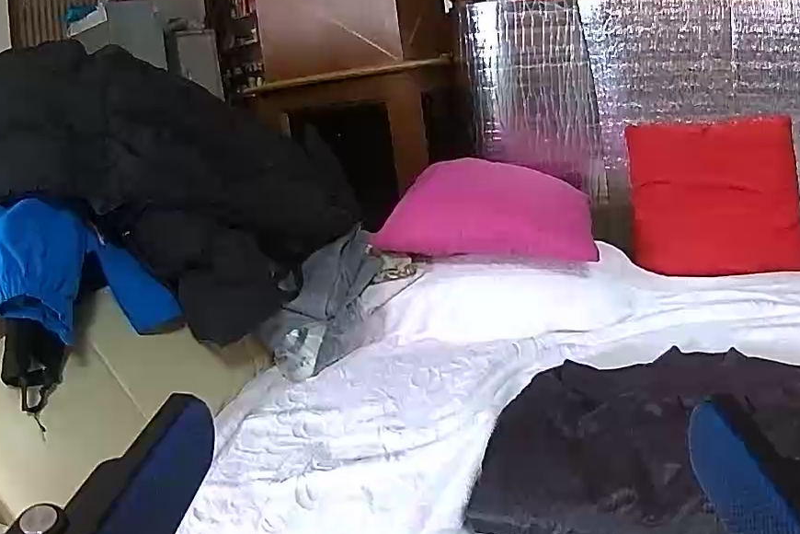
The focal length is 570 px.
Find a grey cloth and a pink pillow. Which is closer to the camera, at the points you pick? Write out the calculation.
Grey cloth: pixel (303, 336), depth: about 90.7 cm
Pink pillow: pixel (462, 207), depth: about 101.5 cm
Depths: 90.7 < 101.5
Closer to the camera: grey cloth
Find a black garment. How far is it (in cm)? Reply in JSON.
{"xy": [585, 465], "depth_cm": 51.2}
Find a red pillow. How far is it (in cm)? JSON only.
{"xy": [717, 203], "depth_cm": 112.4}
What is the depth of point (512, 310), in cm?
95.4
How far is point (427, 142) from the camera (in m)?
1.27
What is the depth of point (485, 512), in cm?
49.9
